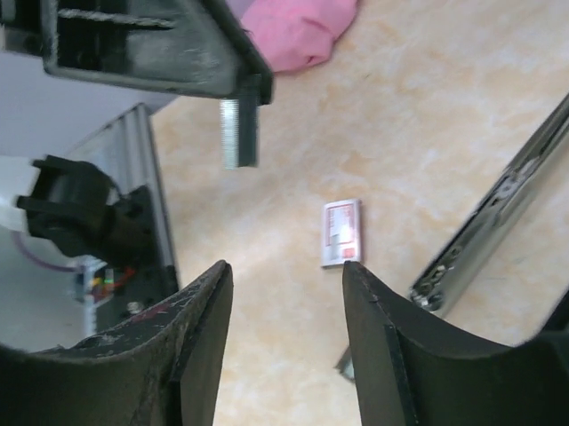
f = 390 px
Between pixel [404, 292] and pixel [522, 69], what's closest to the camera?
Pixel [404, 292].

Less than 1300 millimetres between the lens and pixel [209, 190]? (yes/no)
Yes.

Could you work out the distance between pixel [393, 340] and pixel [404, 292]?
Roughly 271 millimetres.

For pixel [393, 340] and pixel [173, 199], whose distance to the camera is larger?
Pixel [173, 199].

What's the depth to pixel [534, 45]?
Roughly 396 millimetres.

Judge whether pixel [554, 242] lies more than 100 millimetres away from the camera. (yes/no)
Yes.

